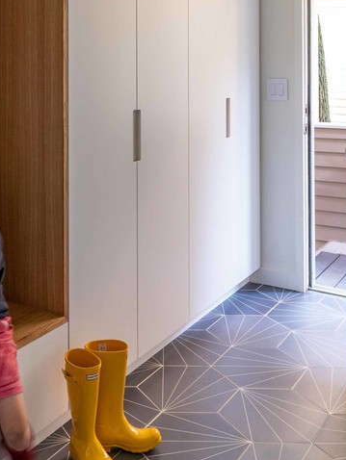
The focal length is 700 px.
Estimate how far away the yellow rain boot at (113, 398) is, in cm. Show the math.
Edges: (94, 340), (137, 453)
Physical size: about 41.3 cm
Size in pixels = sqrt((137 - 94)^2 + (453 - 340)^2) = 121 px
Distance = focal length * physical size / size in pixels = 700 * 41.3 / 121 = 238.9 cm
